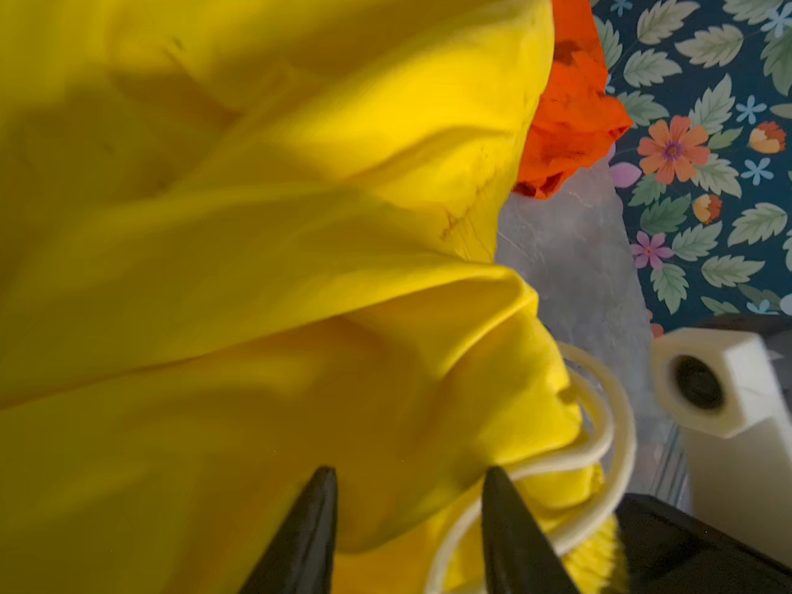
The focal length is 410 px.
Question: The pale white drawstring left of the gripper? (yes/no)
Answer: no

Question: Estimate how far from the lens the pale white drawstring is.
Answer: The depth is 10.1 cm.

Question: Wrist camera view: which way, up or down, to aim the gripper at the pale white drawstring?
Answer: Down, as the camera sees it.

